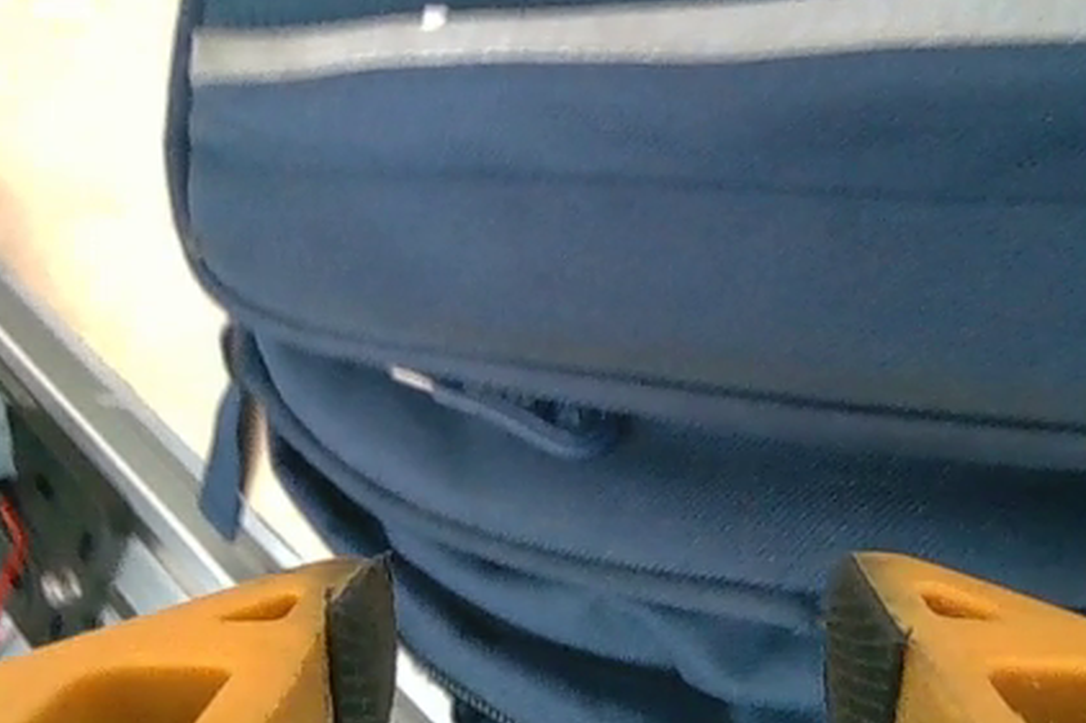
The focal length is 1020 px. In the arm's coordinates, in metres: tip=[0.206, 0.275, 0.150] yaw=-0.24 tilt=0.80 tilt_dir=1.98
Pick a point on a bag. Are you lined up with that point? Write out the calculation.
Bag: at (796, 101)
Going straight down, the gripper lands at: (831, 528)
Offset right in the picture ~ 0.002 m
Offset up in the picture ~ 0.058 m
Picture right, in the arm's axes = (cos(yaw), sin(yaw)) = (cos(-0.24), sin(-0.24)) = (0.971, -0.238)
Picture up, in the arm's axes = (-sin(yaw), cos(yaw)) = (0.238, 0.971)
Move = offset right * picture right + offset up * picture up = 0.002 * (0.971, -0.238) + 0.058 * (0.238, 0.971) = (0.016, 0.056) m
Goal = tip + move = (0.206, 0.275) + (0.016, 0.056) = (0.222, 0.331) m
Distance to move = sqrt(0.016**2 + 0.056**2) = 0.058 m
Lined up (within 0.02 m)? 0.058 >= 0.02, so no
